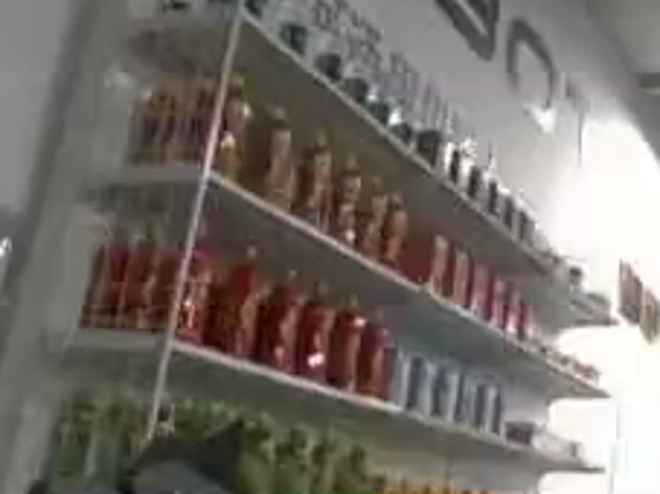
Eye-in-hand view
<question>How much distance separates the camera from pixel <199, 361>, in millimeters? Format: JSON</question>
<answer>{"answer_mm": 1905}</answer>
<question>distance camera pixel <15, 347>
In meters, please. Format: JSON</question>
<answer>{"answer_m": 1.90}</answer>
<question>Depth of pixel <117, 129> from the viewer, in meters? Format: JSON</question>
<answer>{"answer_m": 2.04}</answer>
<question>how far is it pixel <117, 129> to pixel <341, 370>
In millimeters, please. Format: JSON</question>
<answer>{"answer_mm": 834}</answer>
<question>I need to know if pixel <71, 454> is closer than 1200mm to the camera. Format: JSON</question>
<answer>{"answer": false}</answer>
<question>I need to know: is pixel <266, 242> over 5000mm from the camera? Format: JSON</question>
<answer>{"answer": false}</answer>
